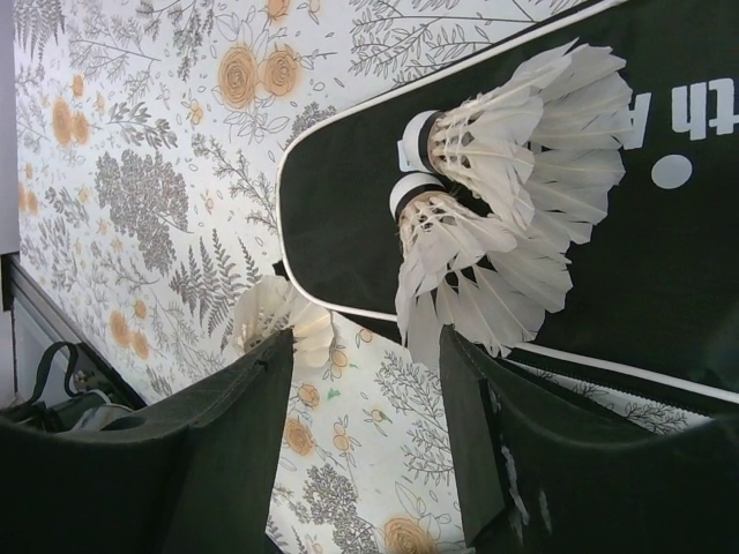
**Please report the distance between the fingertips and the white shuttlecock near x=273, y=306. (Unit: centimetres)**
about 15.3cm

